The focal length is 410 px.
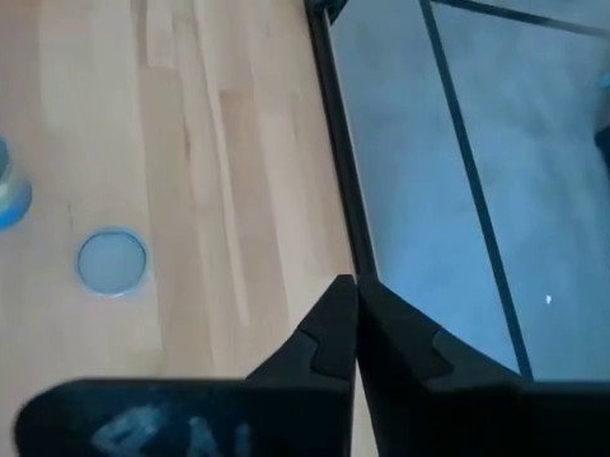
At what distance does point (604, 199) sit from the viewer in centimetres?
232.8

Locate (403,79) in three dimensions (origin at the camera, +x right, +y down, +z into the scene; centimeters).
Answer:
(44.9, -68.1, 187.1)

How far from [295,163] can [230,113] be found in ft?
0.333

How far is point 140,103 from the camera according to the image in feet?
1.540

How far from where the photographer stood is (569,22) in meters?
2.648

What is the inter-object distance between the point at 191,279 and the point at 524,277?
1859 mm

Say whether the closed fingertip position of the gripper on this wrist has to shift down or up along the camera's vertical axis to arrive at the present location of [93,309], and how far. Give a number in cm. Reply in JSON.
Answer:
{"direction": "down", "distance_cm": 6.1}

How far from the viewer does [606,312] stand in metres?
2.101

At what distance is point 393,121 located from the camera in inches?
70.14

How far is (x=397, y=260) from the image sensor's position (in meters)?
1.617

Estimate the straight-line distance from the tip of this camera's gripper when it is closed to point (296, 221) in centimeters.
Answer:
40.9

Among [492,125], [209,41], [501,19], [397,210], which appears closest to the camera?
[209,41]

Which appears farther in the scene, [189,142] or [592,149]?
[592,149]

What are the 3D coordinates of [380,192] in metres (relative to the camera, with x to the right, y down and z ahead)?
(0.304, -0.146, 1.660)

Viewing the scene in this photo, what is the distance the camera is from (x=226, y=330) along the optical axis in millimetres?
450

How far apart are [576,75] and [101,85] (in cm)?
293.0

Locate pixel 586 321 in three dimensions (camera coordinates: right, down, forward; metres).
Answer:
(1.392, 0.462, 2.016)

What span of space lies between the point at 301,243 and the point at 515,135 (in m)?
2.019

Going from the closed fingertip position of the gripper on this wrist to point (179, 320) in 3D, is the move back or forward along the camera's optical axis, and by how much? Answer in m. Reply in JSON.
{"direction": "forward", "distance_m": 0.323}

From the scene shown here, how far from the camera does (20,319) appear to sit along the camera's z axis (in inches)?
14.80

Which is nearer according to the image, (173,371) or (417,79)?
(173,371)

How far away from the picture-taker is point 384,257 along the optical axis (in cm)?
159.3

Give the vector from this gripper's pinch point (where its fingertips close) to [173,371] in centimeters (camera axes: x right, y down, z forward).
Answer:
(-14.5, 12.7, 30.9)

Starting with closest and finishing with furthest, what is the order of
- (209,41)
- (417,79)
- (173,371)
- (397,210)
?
(173,371), (209,41), (397,210), (417,79)

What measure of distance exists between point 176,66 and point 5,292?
0.306 metres

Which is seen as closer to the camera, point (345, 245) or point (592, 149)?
point (345, 245)

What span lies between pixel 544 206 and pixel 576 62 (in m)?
1.153
